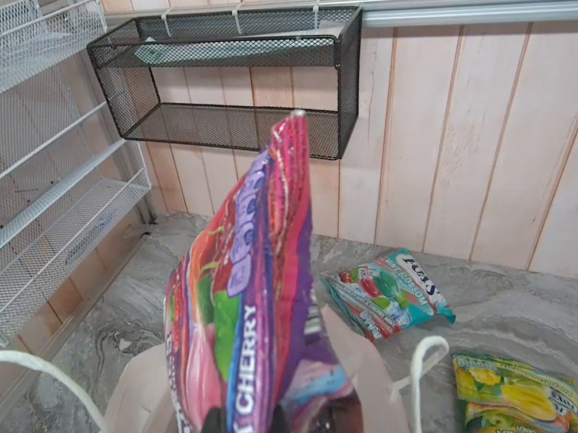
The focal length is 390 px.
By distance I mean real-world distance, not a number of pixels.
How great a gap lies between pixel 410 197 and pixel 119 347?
0.511 m

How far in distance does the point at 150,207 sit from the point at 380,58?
0.557m

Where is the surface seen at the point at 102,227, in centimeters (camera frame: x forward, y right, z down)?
(59.0, -30.4, 1.6)

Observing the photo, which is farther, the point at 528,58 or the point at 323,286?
the point at 323,286

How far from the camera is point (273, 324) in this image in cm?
8.5

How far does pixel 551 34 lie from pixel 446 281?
0.338 metres

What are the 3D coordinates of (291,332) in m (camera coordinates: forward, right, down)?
(0.094, 0.000, 0.026)

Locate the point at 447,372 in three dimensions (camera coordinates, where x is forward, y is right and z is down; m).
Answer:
(0.537, 0.201, 0.191)

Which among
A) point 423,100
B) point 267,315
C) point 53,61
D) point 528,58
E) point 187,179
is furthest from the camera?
point 187,179

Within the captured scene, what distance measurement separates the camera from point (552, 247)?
0.614m

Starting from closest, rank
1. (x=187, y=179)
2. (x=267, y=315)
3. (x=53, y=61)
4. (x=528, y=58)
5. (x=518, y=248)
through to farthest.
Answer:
(x=267, y=315)
(x=53, y=61)
(x=528, y=58)
(x=518, y=248)
(x=187, y=179)

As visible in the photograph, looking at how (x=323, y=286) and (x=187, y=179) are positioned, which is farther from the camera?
(x=187, y=179)

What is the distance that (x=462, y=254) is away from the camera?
669 millimetres

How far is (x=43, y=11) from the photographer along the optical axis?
0.526 metres

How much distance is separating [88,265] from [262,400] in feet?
2.470

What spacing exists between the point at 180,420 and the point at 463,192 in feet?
1.922

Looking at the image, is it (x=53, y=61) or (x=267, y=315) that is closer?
(x=267, y=315)

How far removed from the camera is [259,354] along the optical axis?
0.081m

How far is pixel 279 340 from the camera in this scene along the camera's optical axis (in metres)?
0.093

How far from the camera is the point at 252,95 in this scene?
615mm

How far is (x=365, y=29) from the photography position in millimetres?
516

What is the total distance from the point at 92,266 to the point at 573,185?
793 millimetres

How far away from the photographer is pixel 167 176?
30.74 inches
